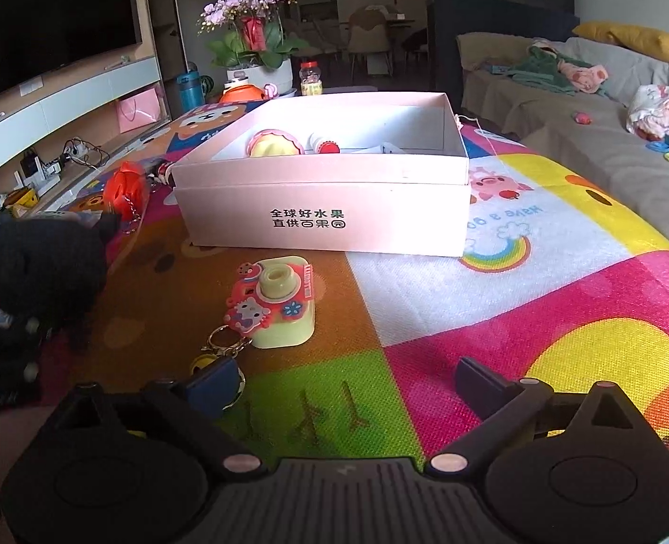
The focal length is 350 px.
Question: Verify: the pink cardboard box at (322,222) has smaller depth from the camera than the flower pot at (256,42). True or false?
Answer: true

Question: What's nearer the camera in this picture, the sofa at (577,137) or the colourful play mat at (483,297)?
Answer: colourful play mat

Question: Which sits further from the lens, point (191,174) or the red toy at (124,191)?
Answer: red toy at (124,191)

